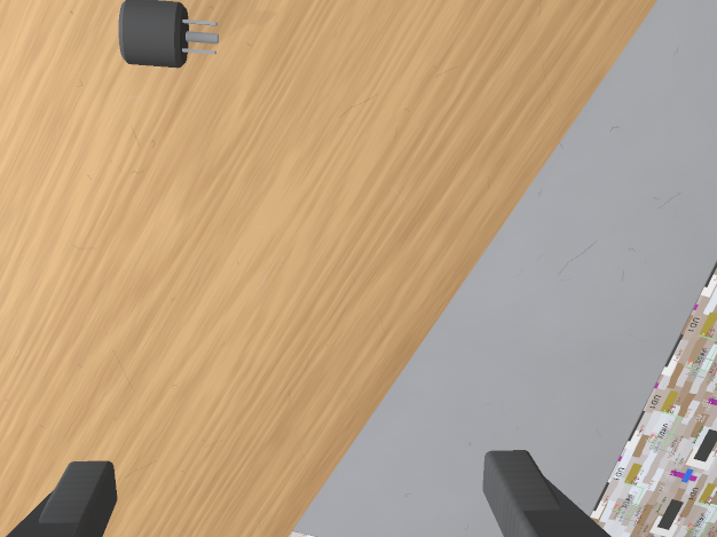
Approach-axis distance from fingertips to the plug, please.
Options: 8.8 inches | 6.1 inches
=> 8.8 inches
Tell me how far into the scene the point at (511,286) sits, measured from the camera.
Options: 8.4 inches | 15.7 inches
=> 15.7 inches
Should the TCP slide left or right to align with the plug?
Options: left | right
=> left
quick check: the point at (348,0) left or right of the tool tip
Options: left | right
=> right
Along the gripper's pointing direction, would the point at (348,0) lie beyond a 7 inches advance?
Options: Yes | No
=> Yes
